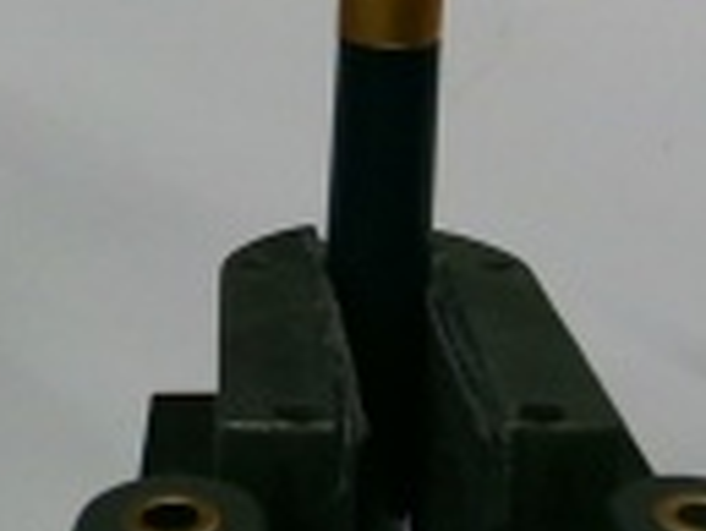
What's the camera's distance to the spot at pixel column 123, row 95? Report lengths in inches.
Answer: 14.5 in
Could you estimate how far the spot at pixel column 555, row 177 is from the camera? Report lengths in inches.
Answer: 13.4 in
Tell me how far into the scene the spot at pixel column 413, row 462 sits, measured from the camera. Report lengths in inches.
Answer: 3.9 in
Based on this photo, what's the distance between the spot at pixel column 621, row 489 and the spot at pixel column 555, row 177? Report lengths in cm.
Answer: 27.0 cm
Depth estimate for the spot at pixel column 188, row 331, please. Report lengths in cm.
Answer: 28.8 cm
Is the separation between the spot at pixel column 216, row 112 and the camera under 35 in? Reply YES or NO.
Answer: YES
